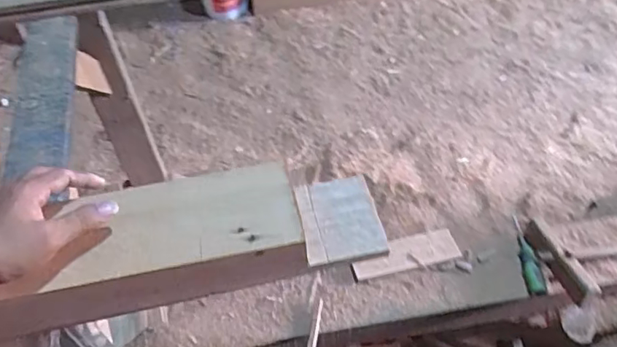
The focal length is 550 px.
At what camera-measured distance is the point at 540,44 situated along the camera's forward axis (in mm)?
1800

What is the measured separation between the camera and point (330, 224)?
0.59m

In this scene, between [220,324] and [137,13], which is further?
[137,13]

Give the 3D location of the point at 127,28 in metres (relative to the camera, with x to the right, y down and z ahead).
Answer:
(-0.666, -0.532, 2.040)

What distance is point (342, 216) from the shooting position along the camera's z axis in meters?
0.60

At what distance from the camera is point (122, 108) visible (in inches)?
52.87

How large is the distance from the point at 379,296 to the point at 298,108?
85.1 cm

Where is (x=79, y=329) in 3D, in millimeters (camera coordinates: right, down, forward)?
(-272, 185, 657)

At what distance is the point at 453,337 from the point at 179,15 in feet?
5.04

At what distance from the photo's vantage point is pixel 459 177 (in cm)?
154.7

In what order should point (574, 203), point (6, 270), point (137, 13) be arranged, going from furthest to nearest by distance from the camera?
point (137, 13) > point (574, 203) > point (6, 270)

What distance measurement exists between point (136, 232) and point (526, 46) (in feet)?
5.27

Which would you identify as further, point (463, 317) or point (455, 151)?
point (455, 151)

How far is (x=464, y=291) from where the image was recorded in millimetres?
1035

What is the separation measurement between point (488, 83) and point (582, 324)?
34.13 inches

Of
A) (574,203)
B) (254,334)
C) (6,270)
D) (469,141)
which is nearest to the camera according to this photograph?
(6,270)

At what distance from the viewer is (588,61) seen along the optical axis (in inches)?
68.06

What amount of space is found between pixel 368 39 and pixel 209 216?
1461 millimetres

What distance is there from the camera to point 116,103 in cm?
129.8

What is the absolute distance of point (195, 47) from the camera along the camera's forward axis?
6.432ft

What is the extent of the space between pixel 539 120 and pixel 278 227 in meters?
1.33

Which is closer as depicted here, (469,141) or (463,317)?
(463,317)

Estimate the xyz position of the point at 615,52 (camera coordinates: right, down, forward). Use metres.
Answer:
(0.961, -0.377, 1.734)
